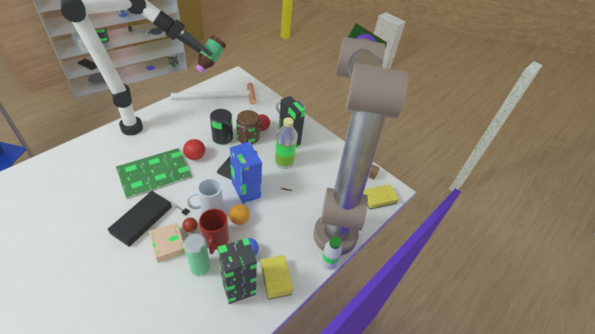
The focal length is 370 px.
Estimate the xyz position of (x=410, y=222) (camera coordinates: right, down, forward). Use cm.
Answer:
(69.9, 34.2, 231.2)

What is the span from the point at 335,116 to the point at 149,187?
6.445 feet

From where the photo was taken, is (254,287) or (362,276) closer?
(254,287)

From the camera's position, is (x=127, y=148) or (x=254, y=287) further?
(x=127, y=148)

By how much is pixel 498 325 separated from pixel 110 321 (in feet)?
6.115

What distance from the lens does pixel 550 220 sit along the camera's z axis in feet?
7.959

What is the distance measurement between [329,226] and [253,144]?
1.497 ft

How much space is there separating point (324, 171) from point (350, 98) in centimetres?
54.3

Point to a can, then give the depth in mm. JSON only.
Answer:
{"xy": [197, 254], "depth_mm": 905}

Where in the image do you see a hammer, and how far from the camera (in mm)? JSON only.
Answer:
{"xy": [218, 95], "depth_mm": 1468}

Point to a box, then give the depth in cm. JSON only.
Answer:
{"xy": [238, 270], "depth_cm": 83.0}

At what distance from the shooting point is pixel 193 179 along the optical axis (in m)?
1.205

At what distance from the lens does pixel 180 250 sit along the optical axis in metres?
1.012

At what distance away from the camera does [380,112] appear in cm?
77.7

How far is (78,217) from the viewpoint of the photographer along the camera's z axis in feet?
3.524

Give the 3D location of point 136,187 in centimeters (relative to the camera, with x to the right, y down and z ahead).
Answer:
(-49.5, 6.2, 115.2)

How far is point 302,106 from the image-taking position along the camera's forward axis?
139.1 centimetres

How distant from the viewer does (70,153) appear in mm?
1229

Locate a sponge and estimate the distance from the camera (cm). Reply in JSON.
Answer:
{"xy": [381, 196], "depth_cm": 119.6}

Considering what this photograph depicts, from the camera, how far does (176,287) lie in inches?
38.05

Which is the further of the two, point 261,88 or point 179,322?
point 261,88
